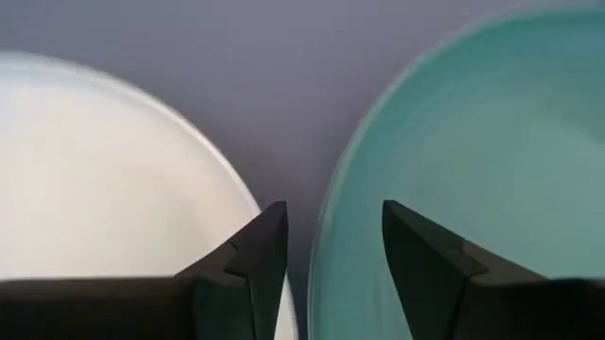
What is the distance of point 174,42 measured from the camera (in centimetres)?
14.8

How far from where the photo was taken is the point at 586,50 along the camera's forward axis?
15.5 cm

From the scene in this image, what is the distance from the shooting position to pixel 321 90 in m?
0.148

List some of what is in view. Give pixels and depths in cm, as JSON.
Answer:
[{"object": "green plate", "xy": [473, 161], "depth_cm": 14.6}]

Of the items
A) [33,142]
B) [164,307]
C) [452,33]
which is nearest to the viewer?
[164,307]

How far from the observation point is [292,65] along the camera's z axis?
150 millimetres

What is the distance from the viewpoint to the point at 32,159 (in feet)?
0.427

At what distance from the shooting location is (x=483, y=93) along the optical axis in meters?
0.153

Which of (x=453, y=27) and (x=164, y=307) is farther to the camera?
(x=453, y=27)

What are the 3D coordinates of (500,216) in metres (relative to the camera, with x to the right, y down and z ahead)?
(0.092, 0.021, 0.142)

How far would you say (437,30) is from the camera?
161 millimetres

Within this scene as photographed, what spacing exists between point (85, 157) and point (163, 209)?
41 millimetres

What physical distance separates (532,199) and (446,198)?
0.141ft

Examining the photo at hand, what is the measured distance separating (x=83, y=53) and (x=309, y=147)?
0.116 meters

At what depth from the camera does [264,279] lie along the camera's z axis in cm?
7.3

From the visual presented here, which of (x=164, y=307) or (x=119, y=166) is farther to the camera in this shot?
(x=119, y=166)

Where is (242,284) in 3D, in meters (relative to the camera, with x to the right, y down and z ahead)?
(-0.011, 0.021, 0.056)

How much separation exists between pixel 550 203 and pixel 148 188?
0.607 ft
